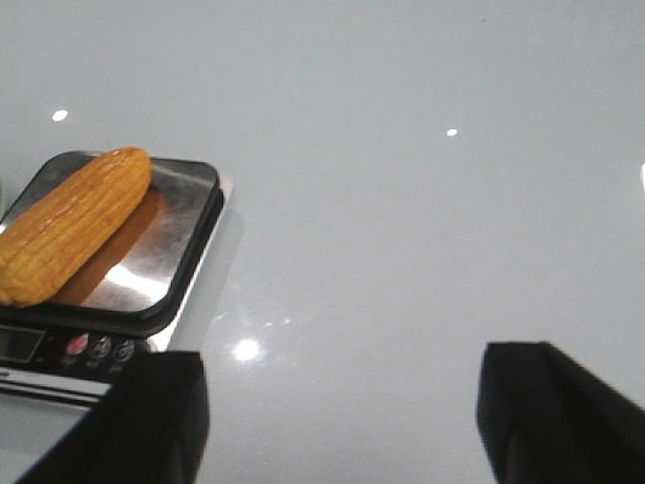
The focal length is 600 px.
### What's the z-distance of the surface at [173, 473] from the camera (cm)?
8.8 centimeters

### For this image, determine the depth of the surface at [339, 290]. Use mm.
408 millimeters

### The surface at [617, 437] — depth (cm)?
8.3 centimeters

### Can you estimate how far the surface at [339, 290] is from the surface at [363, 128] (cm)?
18.1 centimeters

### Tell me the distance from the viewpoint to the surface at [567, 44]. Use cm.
60.7 centimeters

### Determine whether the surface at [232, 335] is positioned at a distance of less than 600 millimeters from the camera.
yes

